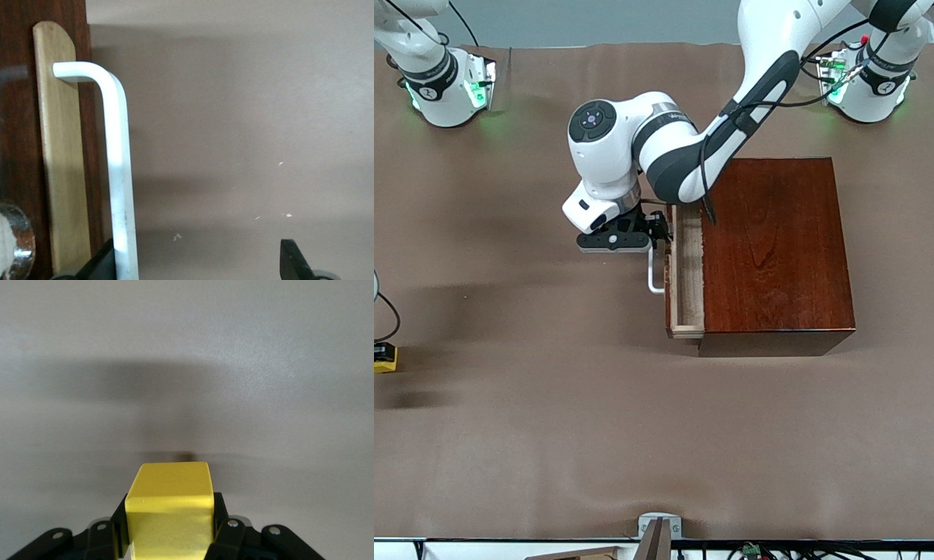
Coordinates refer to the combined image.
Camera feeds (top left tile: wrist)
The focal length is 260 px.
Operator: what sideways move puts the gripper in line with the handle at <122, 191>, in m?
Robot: 0.036 left
